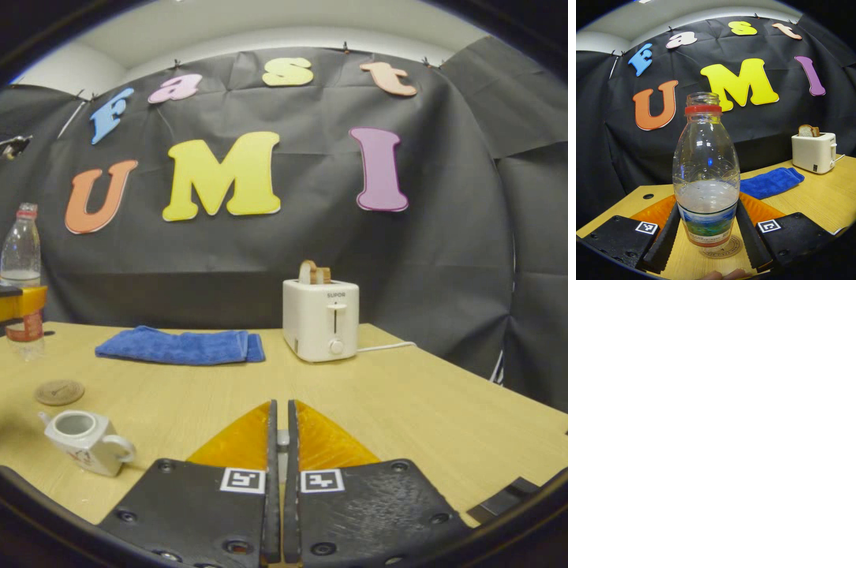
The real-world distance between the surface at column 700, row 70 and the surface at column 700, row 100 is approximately 57.6 cm.
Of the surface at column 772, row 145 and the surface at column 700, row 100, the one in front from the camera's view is the surface at column 700, row 100.
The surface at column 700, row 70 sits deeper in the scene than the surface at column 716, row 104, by 43.7 cm.
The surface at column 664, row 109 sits 54.5 cm from the camera.
